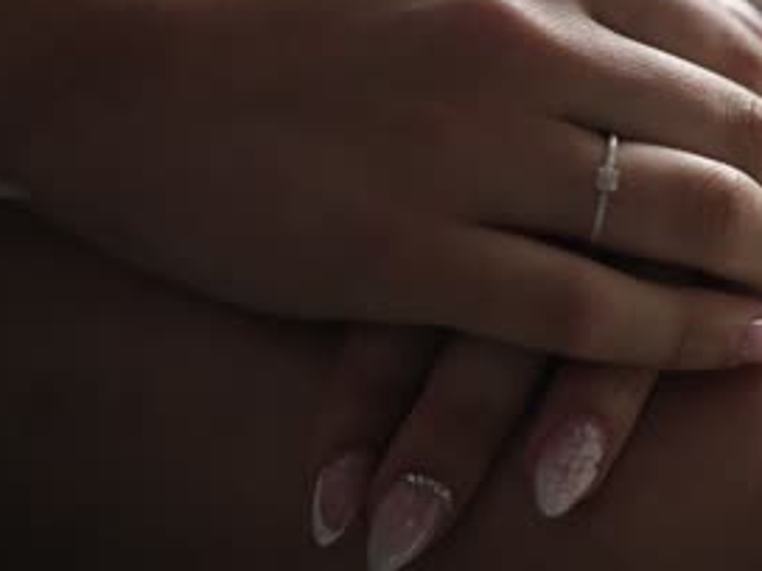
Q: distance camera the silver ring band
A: The depth is 0.305 m.
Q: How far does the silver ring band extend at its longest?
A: It measures roughly 0.018 m.
